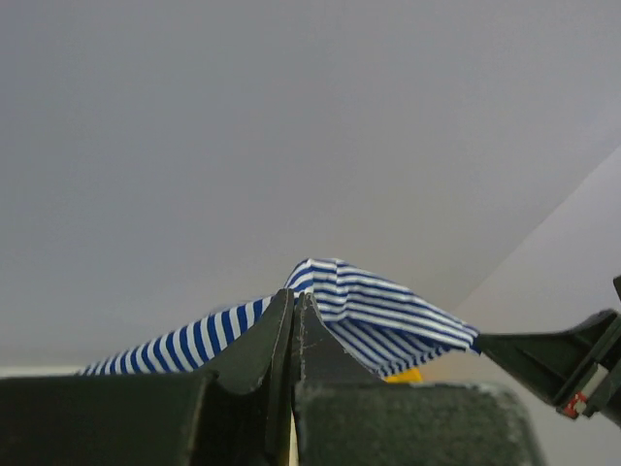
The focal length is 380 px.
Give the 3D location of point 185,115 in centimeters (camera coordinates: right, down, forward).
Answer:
(-14.6, -13.5, 42.0)

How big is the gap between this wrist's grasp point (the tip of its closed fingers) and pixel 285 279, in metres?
0.518

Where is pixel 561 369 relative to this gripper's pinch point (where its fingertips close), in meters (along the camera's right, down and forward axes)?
(0.223, 0.092, 0.180)

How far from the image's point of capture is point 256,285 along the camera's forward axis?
64.8 centimetres

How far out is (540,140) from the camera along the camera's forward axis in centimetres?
64.8

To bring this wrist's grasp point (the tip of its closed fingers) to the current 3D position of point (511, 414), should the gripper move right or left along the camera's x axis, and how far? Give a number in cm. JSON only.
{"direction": "right", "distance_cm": 2.5}

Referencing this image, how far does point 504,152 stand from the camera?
0.637 m

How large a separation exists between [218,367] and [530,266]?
0.889m

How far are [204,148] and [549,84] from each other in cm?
52.0

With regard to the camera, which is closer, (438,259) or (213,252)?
(213,252)

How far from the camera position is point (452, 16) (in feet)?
1.465

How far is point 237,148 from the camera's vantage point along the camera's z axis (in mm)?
467

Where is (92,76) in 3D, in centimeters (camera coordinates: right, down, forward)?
(-21.9, -15.6, 36.5)

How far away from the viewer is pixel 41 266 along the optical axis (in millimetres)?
482

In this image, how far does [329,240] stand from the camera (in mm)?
635

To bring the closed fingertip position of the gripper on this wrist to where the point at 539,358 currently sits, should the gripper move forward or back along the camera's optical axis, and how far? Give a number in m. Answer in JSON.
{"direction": "forward", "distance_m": 0.189}

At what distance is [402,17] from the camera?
1.401 ft

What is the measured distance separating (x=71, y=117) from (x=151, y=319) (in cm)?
34.7

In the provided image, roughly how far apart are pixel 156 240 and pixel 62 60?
0.239 meters

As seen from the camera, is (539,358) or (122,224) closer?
(539,358)

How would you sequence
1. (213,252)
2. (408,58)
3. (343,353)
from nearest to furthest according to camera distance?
(343,353) < (408,58) < (213,252)

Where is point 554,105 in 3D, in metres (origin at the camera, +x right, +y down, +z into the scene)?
(0.384, -0.211, 0.604)

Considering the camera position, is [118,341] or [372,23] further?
[118,341]

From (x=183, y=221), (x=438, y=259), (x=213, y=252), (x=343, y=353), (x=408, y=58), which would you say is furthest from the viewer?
(x=438, y=259)

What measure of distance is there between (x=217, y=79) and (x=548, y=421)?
43.7cm

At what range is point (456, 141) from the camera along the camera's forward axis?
583mm

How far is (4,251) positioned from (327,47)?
0.454 metres
